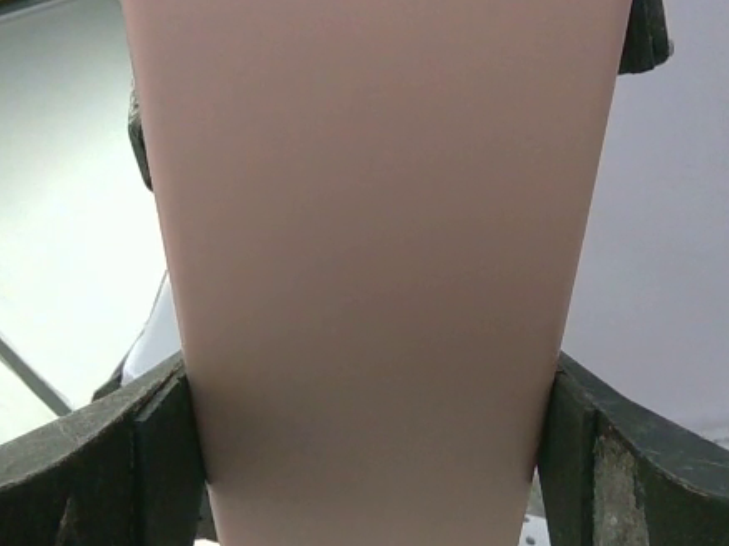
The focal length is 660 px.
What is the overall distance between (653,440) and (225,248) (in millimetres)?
71

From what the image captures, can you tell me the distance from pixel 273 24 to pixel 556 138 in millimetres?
44

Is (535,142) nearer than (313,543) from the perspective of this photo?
Yes

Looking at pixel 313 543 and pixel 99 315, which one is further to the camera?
pixel 99 315

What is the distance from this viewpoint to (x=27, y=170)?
2.548 metres

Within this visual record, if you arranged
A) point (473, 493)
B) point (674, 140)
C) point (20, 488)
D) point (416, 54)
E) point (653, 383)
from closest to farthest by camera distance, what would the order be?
point (20, 488) → point (416, 54) → point (473, 493) → point (674, 140) → point (653, 383)

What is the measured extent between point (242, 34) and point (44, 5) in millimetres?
3285

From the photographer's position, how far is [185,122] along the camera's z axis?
0.099 meters

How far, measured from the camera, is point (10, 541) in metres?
0.068

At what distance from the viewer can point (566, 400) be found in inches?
4.34

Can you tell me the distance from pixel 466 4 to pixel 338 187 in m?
0.033

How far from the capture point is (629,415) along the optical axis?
0.096 metres

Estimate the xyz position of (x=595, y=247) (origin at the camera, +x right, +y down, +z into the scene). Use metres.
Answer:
(0.212, -0.024, 0.589)

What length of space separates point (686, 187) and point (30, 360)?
90.83 inches

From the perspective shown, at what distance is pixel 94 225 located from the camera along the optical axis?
2.574 metres

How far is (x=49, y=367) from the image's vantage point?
2.322 metres

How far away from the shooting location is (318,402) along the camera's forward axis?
0.393ft

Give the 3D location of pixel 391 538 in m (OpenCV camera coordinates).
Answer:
(0.006, 0.055, 0.135)

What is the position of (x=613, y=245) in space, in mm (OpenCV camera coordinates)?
(225, -25, 577)

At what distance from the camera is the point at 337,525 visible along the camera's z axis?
0.134m

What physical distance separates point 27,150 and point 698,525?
113.60 inches

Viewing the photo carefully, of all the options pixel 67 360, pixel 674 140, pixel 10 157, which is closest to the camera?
pixel 674 140

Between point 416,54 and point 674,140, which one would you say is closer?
point 416,54
